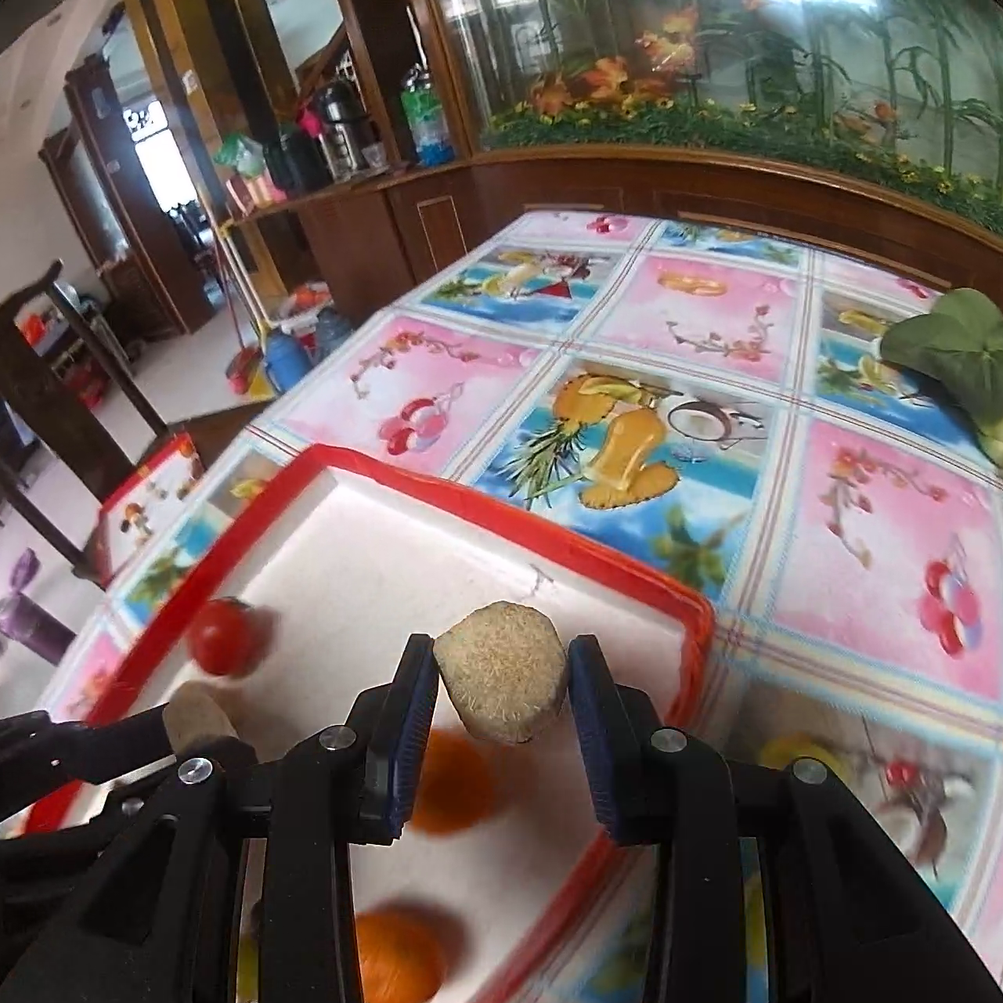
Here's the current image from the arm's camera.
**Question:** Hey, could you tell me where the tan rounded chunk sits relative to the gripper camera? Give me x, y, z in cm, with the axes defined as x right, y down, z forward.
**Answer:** (0.1, 3.5, 10.6)

